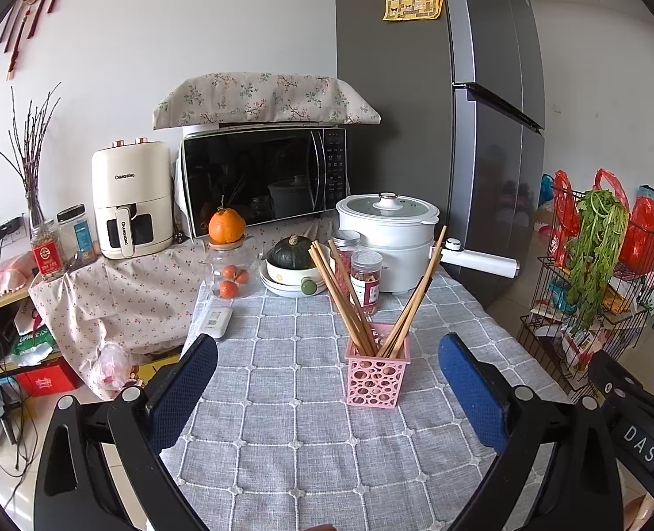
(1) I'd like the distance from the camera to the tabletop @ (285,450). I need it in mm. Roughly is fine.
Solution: about 275 millimetres
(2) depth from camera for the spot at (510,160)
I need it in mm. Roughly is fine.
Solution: about 709 millimetres
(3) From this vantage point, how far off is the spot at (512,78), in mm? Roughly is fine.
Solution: about 583 millimetres
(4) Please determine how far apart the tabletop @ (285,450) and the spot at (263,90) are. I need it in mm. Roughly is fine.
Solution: about 689 millimetres
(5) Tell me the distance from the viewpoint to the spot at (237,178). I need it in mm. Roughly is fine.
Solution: about 607 millimetres
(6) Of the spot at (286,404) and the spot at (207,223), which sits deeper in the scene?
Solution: the spot at (207,223)
